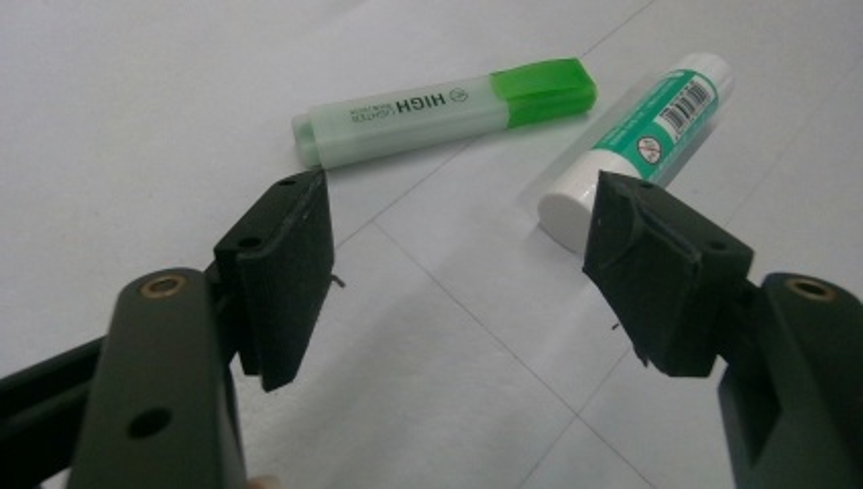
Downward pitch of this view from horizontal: 62 deg
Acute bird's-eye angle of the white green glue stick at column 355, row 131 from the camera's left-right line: 18 deg
